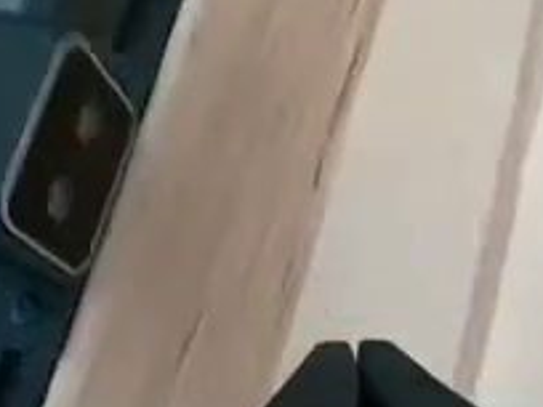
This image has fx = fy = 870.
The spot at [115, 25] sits 226 millimetres from the camera.
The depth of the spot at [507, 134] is 208 millimetres.
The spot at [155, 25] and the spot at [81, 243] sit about 67 millimetres from each other.
